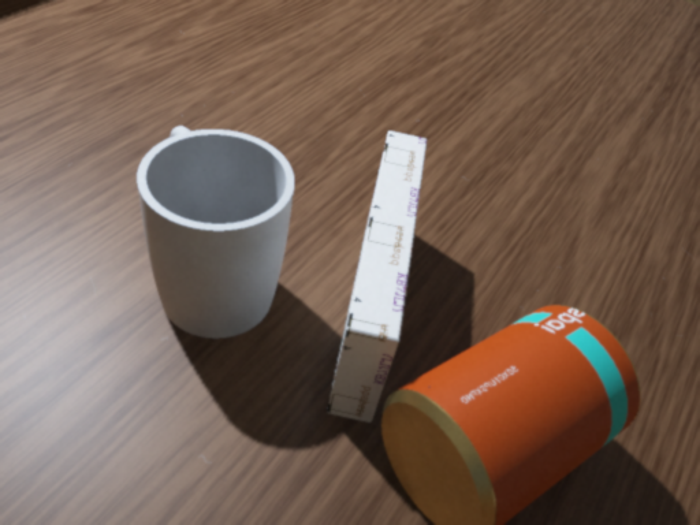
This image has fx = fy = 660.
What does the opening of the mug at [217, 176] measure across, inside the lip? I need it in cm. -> 6.9
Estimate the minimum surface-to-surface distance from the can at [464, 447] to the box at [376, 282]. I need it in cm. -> 0.8
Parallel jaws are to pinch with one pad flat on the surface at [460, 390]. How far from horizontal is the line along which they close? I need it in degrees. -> 71
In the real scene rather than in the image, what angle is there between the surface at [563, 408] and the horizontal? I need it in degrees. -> 30
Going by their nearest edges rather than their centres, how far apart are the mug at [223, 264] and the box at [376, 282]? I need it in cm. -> 4.1
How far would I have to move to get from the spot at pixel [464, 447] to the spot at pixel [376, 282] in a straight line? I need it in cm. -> 8.9
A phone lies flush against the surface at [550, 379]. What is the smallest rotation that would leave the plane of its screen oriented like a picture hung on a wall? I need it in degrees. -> 81
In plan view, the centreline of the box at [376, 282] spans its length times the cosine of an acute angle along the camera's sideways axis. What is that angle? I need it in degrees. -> 81
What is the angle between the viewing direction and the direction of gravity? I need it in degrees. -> 44
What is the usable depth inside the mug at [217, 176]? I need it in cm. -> 8.6
